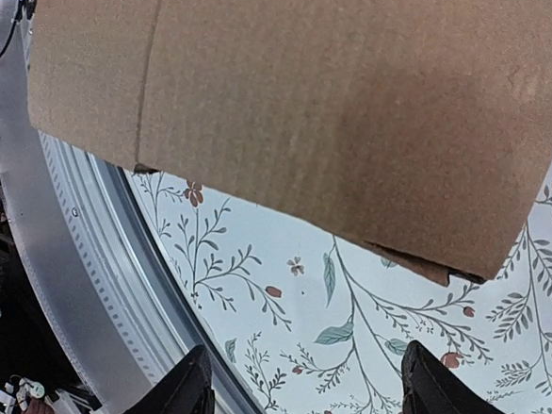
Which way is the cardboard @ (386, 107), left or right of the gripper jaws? right
